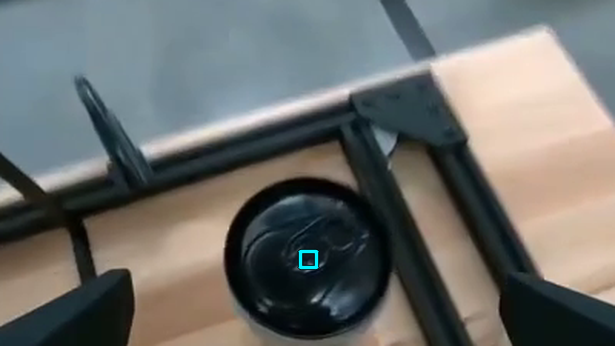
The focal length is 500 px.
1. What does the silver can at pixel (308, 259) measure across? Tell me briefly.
Just about 2.1 in.
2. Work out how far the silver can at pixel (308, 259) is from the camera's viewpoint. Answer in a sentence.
The depth is 6.4 in.
